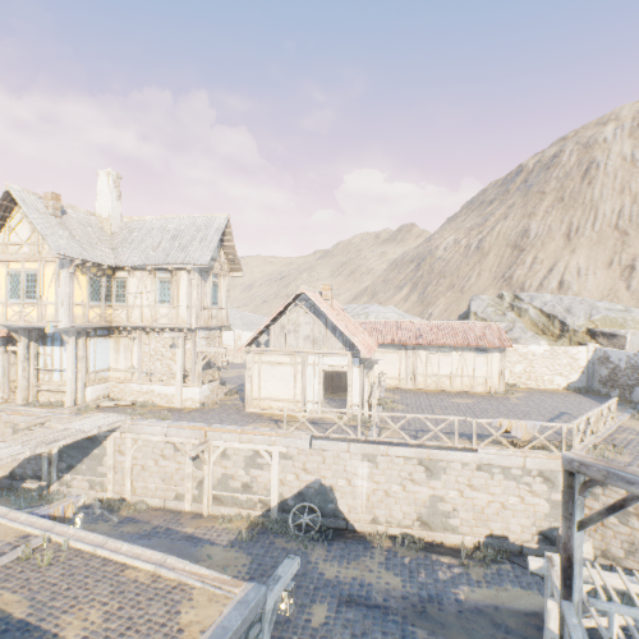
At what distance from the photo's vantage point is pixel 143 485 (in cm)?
1699

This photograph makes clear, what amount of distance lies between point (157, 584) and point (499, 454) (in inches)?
459

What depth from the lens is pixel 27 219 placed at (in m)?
18.0

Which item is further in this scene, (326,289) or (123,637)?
(326,289)

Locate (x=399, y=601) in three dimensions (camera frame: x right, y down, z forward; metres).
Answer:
(2.24, 7.95, 11.62)

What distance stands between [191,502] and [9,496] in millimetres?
8010

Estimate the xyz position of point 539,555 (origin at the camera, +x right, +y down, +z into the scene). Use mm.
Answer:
(7503, 8044, 14096)

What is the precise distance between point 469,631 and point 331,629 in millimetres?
3532

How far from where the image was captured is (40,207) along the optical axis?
59.3 feet

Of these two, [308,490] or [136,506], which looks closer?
[308,490]

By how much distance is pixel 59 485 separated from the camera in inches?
699

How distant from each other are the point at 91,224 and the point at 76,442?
10971 mm

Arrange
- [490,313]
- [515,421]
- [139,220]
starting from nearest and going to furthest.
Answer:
1. [515,421]
2. [139,220]
3. [490,313]

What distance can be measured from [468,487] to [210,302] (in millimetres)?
14721

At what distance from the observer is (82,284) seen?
1870cm

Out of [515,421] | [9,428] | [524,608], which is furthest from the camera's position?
[9,428]

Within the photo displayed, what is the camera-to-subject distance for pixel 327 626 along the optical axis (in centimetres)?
1058

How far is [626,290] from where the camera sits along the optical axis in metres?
47.6

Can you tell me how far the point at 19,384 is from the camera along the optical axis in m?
19.4

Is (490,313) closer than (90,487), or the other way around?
(90,487)

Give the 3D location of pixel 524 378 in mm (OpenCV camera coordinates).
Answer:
(14422, 4194, 29035)

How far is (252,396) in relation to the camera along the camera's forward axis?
1984 centimetres

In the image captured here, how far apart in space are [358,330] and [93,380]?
45.6ft
